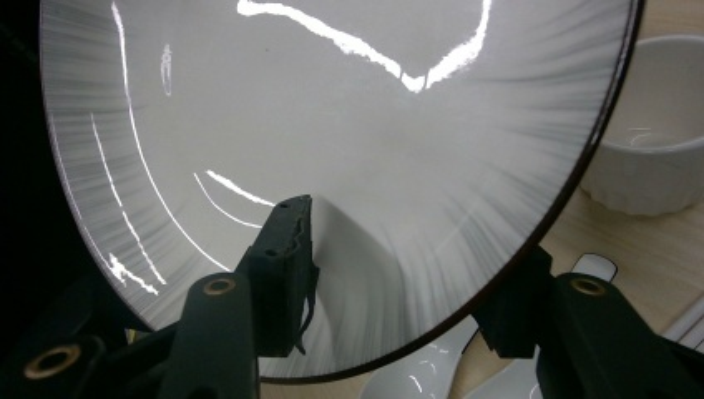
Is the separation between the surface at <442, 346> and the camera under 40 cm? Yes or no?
Yes.

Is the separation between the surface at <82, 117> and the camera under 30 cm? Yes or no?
Yes.

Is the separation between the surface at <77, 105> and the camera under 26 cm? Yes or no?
Yes.

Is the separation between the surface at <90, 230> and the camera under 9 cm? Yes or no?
No.

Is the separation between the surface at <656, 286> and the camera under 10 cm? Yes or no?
No.

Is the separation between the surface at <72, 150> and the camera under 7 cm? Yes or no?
No.

